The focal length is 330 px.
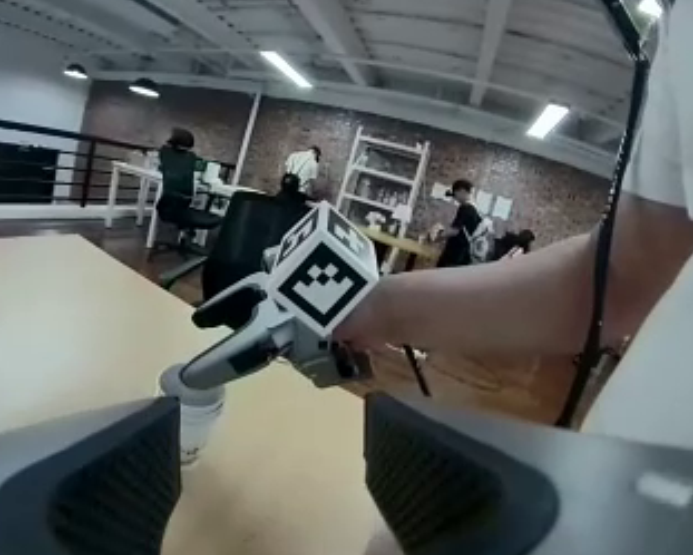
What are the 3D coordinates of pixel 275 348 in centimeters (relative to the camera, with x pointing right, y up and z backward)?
(-5.9, -6.3, -28.7)

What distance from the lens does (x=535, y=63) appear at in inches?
118.07

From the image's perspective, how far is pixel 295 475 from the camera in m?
0.404

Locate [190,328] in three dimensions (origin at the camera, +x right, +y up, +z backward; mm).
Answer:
(-301, -109, -618)

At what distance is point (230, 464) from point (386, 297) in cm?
28.0

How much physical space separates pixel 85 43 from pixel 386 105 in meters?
4.615

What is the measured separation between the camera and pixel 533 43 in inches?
104.60

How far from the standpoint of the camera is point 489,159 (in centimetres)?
442.5

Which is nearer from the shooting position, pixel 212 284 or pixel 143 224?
pixel 212 284

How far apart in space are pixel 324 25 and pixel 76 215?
320.4 cm

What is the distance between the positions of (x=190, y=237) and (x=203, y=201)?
0.478m

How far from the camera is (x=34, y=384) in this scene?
12.52 inches

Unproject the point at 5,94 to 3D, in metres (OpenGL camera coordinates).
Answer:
(-4.832, 2.566, -2.794)

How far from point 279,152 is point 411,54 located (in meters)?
2.257

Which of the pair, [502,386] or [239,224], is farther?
[502,386]

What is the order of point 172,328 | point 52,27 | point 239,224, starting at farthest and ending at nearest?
point 52,27
point 239,224
point 172,328

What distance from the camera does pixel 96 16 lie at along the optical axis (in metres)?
2.753

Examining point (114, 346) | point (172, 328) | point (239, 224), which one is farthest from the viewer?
point (239, 224)

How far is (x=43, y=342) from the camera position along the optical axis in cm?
38.7

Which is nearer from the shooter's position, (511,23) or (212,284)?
(212,284)

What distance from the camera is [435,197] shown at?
4.604m

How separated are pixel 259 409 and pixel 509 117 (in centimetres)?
498.0

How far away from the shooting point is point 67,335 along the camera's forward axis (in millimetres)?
430
